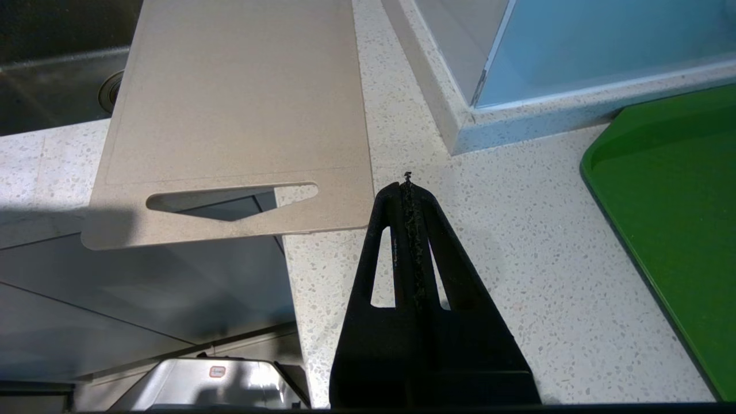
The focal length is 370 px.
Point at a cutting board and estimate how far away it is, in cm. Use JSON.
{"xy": [238, 115], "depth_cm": 37.4}
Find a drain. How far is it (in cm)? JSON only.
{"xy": [103, 99], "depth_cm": 63.5}
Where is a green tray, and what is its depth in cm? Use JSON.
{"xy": [658, 167], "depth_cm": 38.4}
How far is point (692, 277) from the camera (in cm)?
32.0
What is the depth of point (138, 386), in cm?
78.3
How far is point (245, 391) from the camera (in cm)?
77.9
